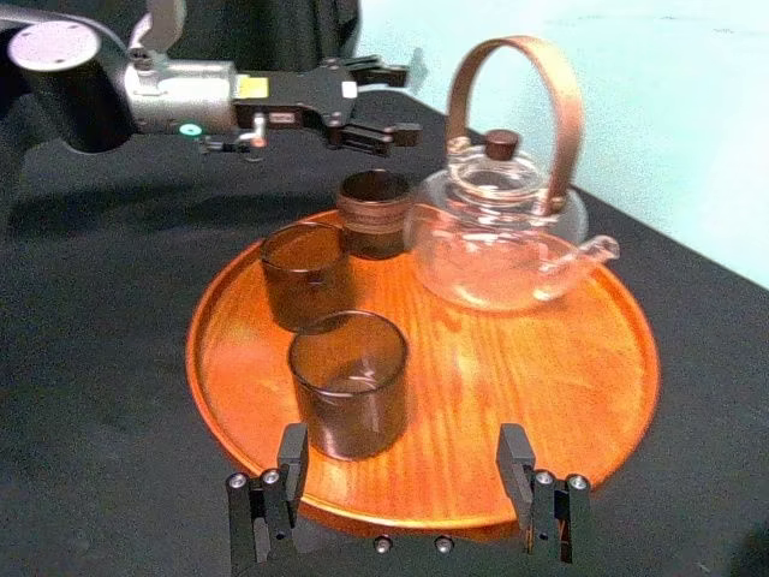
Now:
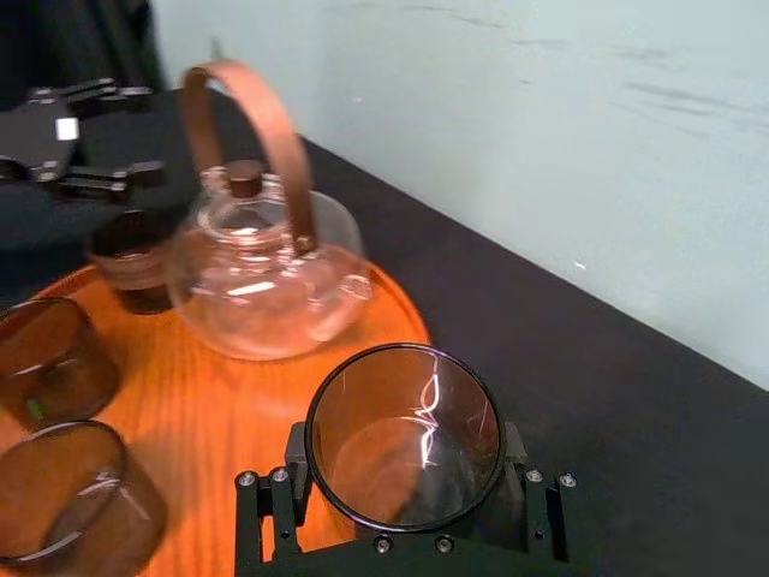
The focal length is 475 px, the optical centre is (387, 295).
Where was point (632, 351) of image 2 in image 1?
out of view
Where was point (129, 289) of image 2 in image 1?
[364, 232]
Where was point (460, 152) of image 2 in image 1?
[674, 159]
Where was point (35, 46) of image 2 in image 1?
[260, 45]
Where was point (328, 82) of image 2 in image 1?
[535, 88]
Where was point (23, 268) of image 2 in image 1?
[259, 211]
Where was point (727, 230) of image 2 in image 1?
out of view
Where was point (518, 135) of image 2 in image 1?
[753, 143]
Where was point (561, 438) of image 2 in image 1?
out of view
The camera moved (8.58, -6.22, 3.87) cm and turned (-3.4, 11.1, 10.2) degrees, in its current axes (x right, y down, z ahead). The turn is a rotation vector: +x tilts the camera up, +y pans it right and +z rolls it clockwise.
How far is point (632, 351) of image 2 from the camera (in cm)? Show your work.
In image 1: out of view, so can't triangulate
Depth by eye ≈ 34.3 cm
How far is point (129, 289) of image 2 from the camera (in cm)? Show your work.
In image 1: (364, 232)
Lens distortion: small
With the camera's turn undone = (364, 232) rotated by (3.4, -11.1, -10.2) degrees = (255, 214)
Disparity in x = 255 − 129 = 126 px
Pixels from centre = 255 − 387 = -132 px
Depth = (focal length × move right − pixels from centre × move ahead) / disparity = (475 × 8.58 − (-132) × 3.87) / 126 = (4075.5 − (-510.84)) / 126 = 4586.34 / 126 = 36.4 cm
